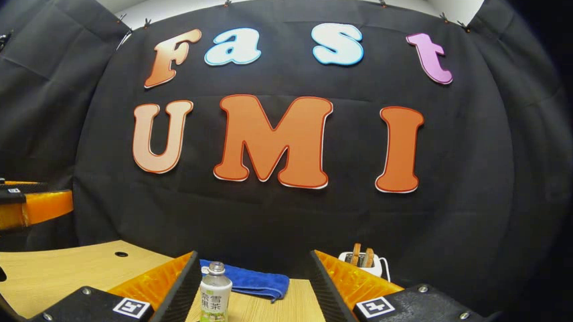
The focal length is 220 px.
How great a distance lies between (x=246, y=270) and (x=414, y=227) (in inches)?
19.55

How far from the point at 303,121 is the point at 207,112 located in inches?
11.20

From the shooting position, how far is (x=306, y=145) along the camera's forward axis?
532 millimetres

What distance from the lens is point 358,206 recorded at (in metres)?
0.512

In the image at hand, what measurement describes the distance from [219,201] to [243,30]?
675 millimetres

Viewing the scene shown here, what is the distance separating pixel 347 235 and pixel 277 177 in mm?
256

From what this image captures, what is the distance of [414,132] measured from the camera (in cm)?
50.6

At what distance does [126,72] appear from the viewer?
64.6 centimetres

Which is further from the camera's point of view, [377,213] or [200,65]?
[200,65]

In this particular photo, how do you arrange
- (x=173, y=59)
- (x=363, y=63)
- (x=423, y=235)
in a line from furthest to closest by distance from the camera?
(x=173, y=59)
(x=363, y=63)
(x=423, y=235)

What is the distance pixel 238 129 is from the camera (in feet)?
1.825

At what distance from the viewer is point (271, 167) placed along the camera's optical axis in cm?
53.6

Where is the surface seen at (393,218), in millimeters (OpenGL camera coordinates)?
(292, -169, -497)

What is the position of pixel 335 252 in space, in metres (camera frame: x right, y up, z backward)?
(0.140, -0.277, -0.516)

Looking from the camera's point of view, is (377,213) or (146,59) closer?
(377,213)

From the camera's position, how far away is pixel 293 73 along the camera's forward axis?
57.3 cm

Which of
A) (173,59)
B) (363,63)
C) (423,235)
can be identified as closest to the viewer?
(423,235)

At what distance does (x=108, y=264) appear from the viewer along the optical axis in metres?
0.384

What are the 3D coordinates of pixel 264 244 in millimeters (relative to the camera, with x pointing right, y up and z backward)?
(-54, -259, -536)

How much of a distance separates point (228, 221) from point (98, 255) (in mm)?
478

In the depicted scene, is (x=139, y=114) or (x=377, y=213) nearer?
(x=377, y=213)

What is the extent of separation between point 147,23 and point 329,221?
51.20 inches

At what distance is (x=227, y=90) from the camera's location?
0.588 m
